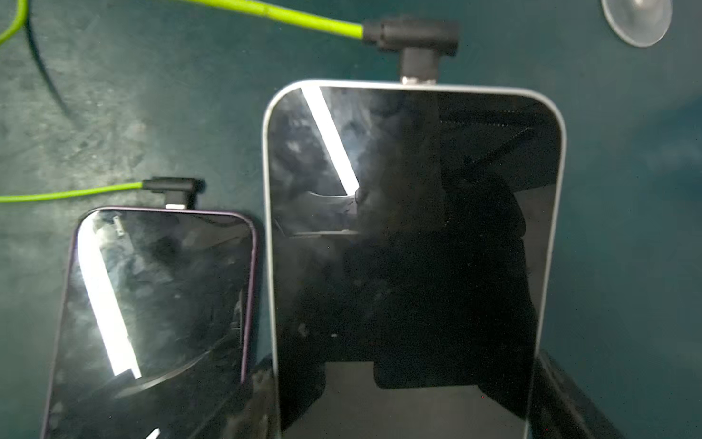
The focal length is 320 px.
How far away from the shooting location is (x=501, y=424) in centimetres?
8.6

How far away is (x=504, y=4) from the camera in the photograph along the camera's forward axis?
19.9cm

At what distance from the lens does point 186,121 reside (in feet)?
0.56

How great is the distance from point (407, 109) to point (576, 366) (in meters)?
0.22

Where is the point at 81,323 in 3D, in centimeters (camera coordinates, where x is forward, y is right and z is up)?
(16.3, -11.7, -4.1)

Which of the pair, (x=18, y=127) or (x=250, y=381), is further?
(x=18, y=127)

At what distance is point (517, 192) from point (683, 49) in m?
0.31

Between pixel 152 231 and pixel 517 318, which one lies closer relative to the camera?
pixel 517 318

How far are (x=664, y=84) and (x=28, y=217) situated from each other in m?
0.41

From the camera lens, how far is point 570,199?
206mm

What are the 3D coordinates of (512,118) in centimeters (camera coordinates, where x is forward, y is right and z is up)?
(7.1, 3.9, 2.3)

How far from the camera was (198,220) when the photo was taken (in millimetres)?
169

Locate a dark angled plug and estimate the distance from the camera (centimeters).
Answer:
(409, 35), 7.7 centimeters

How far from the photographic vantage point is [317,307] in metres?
0.08

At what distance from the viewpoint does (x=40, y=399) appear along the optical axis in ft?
0.53

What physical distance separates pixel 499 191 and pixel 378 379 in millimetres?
55

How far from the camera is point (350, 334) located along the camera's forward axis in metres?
0.09

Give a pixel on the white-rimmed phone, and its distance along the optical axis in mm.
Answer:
(416, 207), 77 mm
